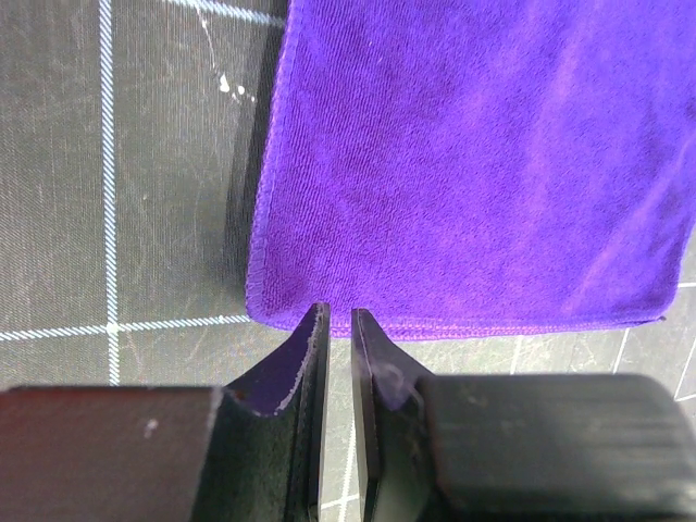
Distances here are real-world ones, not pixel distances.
Checking: how far is the spot at [185, 156] from the spot at [287, 104]? Reply in plain English. Roughly 3.9 centimetres.
Depth reading at the spot at [481, 172]? Reply in plain English. Its depth is about 18.9 centimetres.
Let me know the depth of the spot at [643, 245]. Reply in plain English. Close to 25.2 centimetres.
